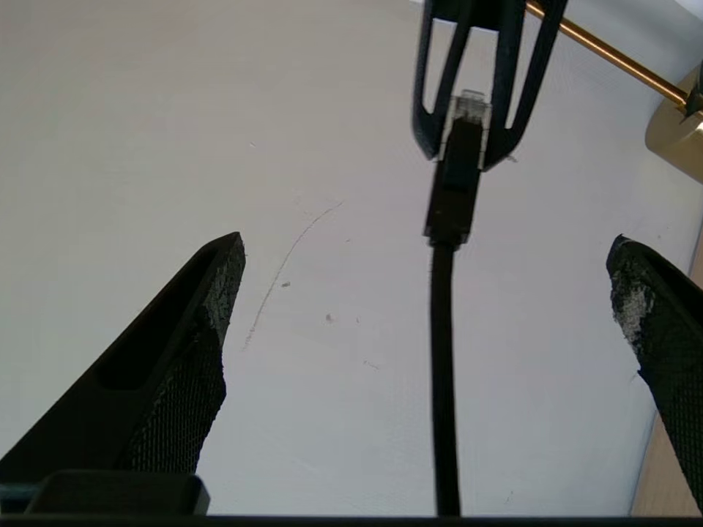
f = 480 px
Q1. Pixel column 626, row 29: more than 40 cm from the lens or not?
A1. Yes.

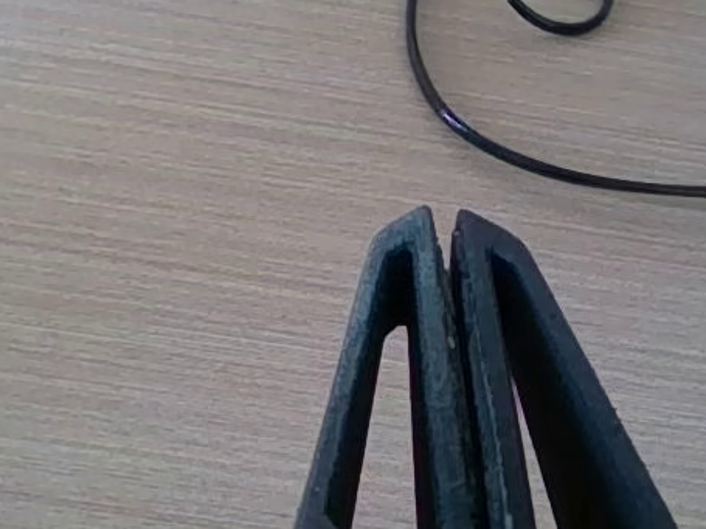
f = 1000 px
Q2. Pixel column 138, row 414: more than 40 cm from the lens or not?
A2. No.

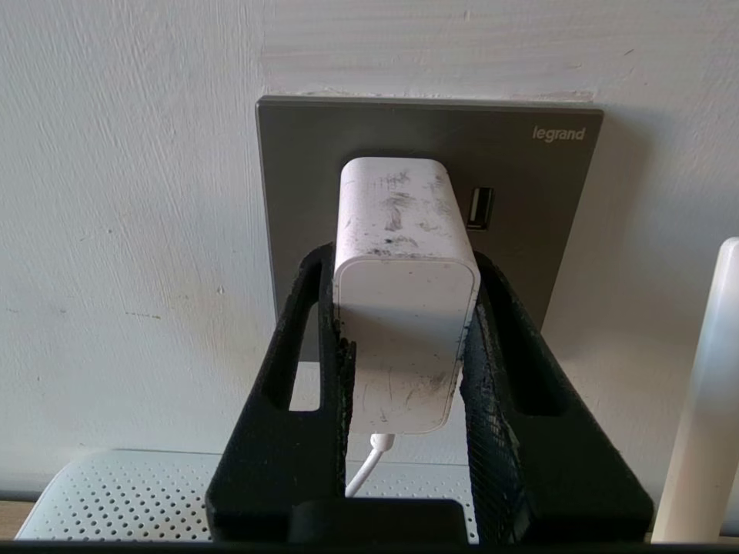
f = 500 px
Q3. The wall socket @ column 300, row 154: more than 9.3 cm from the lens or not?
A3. Yes.

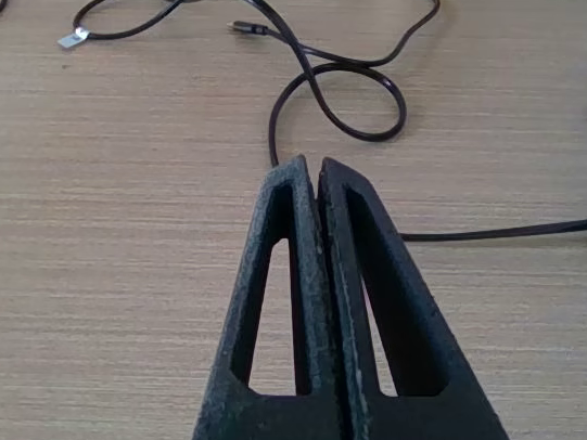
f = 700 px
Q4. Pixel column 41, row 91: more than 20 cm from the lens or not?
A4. Yes.

